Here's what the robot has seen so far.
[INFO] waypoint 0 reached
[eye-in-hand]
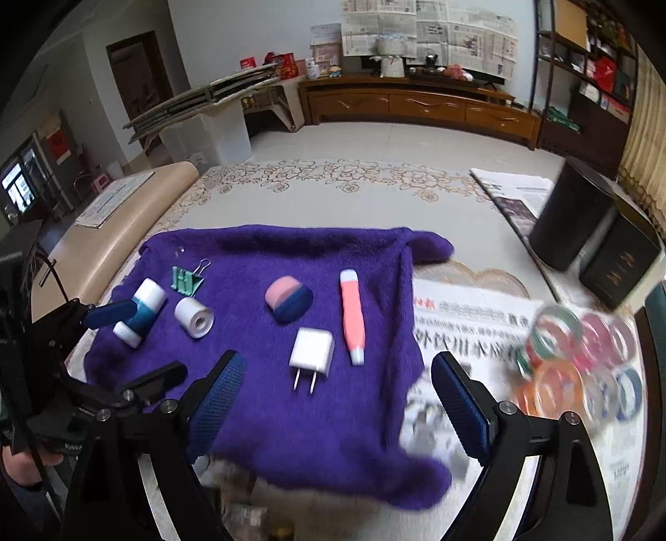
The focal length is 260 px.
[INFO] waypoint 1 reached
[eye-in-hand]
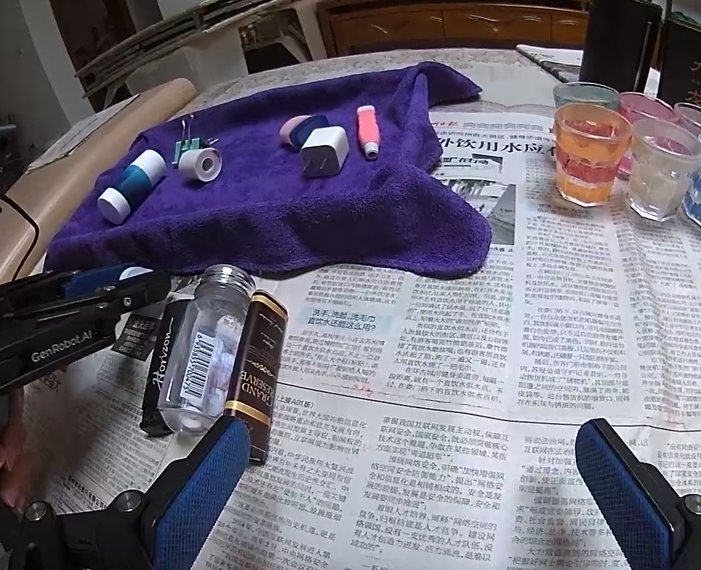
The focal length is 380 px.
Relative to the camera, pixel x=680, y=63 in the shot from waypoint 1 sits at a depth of 19.9 centimeters.
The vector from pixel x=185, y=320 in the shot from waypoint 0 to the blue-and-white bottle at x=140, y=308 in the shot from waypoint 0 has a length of 7.2 centimeters.
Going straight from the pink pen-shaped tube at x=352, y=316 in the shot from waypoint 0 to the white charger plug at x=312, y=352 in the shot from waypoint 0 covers 4.6 centimeters.
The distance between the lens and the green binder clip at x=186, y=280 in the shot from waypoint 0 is 24.4 centimeters.
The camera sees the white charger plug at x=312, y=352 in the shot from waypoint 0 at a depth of 17.2 centimeters.
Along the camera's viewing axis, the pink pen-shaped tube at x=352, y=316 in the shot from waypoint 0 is 20.1 centimeters out.
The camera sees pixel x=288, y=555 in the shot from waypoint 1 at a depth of 11.7 centimeters.
